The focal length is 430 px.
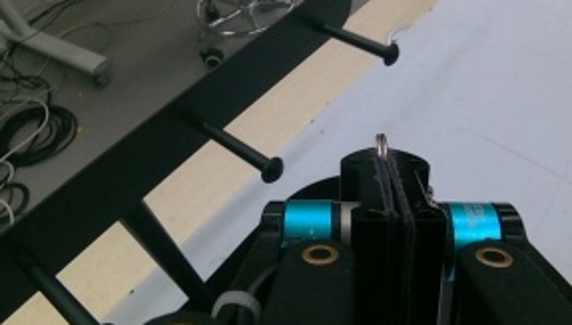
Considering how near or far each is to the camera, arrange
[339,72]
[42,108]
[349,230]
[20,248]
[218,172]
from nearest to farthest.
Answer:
[349,230], [20,248], [218,172], [339,72], [42,108]

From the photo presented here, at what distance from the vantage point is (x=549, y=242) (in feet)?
0.96

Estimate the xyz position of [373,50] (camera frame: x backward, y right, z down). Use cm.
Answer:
(-16.2, 3.4, -4.3)

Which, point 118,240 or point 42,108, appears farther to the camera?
point 42,108

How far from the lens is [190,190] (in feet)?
1.24

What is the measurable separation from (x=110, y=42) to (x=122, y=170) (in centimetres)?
159.7

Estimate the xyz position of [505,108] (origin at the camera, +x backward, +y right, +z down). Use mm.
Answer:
(-368, 197, -49)

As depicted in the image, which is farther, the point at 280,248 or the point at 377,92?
the point at 377,92

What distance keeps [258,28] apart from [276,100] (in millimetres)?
1061

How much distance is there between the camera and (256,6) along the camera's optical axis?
58.80 inches

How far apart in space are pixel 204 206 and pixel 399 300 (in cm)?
29.5

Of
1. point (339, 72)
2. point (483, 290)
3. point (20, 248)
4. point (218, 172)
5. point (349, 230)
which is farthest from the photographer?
point (339, 72)

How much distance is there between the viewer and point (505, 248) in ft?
0.23

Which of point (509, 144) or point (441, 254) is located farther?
point (509, 144)

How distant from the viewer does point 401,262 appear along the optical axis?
0.265 ft

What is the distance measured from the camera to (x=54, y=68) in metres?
1.53

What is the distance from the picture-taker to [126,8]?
169.7 cm

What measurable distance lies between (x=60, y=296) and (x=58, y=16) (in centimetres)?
186.9

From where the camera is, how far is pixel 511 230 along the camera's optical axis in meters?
0.08

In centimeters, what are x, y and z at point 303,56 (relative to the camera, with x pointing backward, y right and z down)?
(-18.6, 0.8, -4.5)

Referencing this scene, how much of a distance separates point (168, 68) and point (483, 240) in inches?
58.59

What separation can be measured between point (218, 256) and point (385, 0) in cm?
36.3

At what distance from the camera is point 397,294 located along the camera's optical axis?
0.08 metres
